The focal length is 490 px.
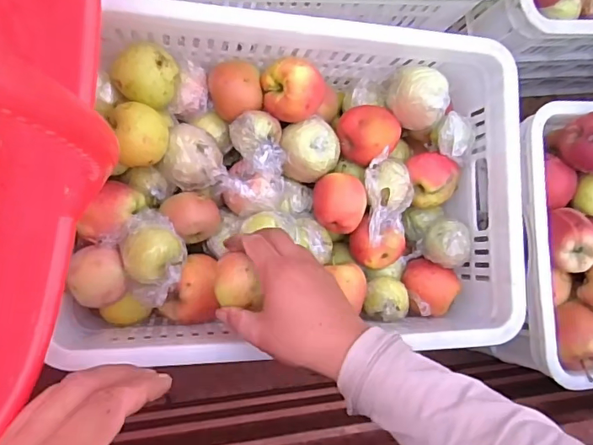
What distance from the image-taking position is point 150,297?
520mm

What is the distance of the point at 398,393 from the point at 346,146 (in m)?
0.34

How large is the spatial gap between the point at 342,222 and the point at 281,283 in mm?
182

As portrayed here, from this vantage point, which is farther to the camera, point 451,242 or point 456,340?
point 451,242

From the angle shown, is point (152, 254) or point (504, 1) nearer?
point (152, 254)

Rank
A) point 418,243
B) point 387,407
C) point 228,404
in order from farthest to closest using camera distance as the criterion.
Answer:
point 228,404 → point 418,243 → point 387,407

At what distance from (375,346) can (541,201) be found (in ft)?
1.09

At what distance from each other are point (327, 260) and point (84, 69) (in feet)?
1.14

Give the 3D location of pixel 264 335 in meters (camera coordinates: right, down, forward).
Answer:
(-0.028, 0.098, 0.425)

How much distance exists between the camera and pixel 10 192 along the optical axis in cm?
45.7

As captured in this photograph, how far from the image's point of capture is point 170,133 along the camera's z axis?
1.791 feet

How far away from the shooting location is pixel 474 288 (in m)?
0.64

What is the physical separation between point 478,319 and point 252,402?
37.2 centimetres

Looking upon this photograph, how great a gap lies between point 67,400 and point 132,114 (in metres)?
0.32

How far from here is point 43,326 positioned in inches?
13.17

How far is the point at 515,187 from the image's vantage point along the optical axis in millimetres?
574

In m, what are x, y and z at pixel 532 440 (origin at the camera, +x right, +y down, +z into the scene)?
(0.159, 0.147, 0.328)

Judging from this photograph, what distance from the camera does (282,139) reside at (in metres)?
0.59

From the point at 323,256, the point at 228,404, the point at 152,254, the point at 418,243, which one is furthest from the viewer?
the point at 228,404

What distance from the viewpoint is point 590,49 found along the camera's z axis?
29.19 inches

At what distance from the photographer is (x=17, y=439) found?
249 millimetres

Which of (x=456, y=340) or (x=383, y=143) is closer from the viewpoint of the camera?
(x=456, y=340)

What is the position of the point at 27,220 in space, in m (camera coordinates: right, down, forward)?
(-0.250, -0.002, 0.454)
